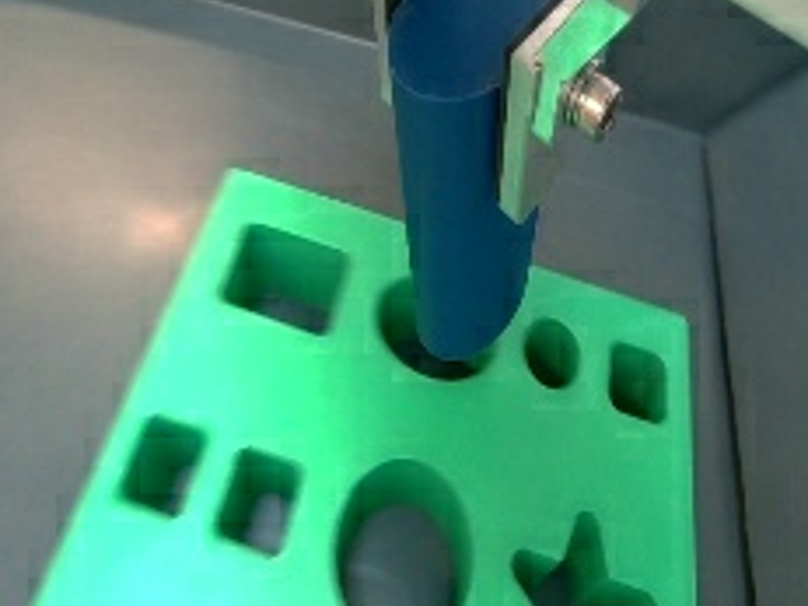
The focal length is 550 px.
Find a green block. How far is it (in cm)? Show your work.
Position in the image: (281, 373)
Opposite edges: (113, 430), (690, 430)
Size in pixels = 690 - 113 = 577 px
Physical size ~ 23.6 cm
Distance from the camera = focal length * physical size / size in pixels = 550 * 23.6 / 577 = 22.5 cm
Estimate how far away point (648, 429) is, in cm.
23.4
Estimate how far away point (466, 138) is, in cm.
12.2
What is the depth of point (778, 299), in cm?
29.5
